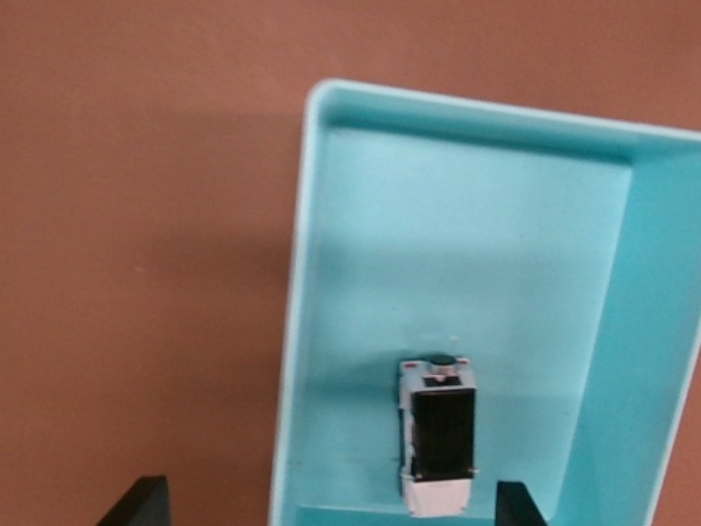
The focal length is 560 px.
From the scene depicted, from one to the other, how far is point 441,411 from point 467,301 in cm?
8.7

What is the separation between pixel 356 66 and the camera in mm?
378

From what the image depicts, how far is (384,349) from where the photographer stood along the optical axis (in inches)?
16.29

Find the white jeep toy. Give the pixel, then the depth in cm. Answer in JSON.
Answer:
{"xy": [437, 437], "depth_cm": 37.2}

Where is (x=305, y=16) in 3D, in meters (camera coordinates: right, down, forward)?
(-0.029, -0.160, 0.371)

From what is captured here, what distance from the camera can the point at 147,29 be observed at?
0.369 m

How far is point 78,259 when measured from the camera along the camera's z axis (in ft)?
1.292

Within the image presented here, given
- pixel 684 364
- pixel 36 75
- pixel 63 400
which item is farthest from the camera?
pixel 63 400

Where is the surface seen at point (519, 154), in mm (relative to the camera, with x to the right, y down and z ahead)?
(120, -76, 392)

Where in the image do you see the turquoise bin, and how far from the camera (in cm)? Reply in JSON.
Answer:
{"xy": [303, 305], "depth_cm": 33.5}

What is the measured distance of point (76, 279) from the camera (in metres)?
0.396

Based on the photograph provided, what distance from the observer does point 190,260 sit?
39.7 centimetres

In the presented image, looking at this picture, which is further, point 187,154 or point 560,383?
point 560,383

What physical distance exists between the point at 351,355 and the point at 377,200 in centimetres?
11.6

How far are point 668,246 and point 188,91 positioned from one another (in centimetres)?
33.0

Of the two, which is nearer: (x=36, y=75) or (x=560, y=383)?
(x=36, y=75)

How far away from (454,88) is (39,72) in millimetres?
272

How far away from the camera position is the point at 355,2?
1.217 ft

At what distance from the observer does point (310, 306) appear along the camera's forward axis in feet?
1.295
